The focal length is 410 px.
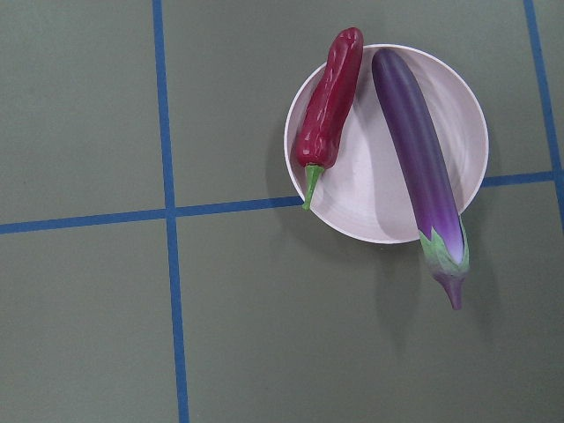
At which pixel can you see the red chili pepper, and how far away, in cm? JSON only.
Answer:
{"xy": [328, 101], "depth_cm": 38.6}

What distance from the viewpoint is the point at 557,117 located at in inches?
16.72

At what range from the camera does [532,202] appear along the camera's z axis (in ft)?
1.37

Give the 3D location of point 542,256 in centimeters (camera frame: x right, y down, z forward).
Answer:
(26.2, 4.4, 41.1)

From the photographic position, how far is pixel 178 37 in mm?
440

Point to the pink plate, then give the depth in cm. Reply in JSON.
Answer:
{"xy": [371, 193], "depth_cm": 41.6}

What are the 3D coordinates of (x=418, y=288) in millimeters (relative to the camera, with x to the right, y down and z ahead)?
(136, 75, 410)

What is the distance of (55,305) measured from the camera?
0.41 metres

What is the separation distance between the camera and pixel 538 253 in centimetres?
41.1

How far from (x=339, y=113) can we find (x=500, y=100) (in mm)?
180

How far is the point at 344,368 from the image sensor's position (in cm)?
40.3

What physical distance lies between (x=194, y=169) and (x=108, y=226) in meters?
0.11

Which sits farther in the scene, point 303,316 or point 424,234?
point 303,316

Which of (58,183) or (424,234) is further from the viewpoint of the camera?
(58,183)

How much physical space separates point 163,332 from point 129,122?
22.1 centimetres

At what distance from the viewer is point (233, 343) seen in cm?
40.8

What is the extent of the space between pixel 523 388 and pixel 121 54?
535 mm

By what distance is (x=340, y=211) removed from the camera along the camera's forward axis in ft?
1.35

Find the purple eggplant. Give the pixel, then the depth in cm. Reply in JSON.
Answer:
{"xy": [419, 149], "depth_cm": 37.6}

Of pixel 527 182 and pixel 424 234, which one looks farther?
pixel 527 182
